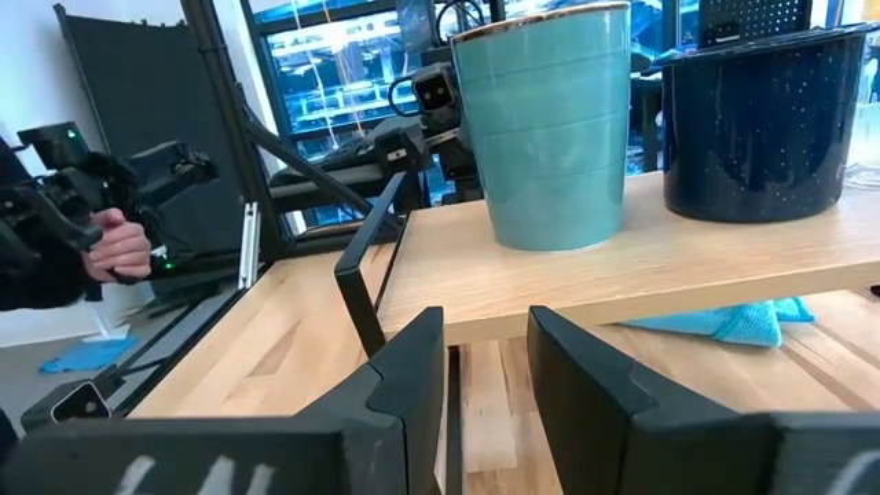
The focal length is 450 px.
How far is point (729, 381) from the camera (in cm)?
33.6
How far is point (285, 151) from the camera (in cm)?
73.4
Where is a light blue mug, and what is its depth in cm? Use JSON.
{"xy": [542, 63], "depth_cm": 20.4}
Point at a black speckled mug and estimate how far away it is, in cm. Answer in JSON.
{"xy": [759, 95], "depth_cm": 21.0}
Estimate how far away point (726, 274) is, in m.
0.195
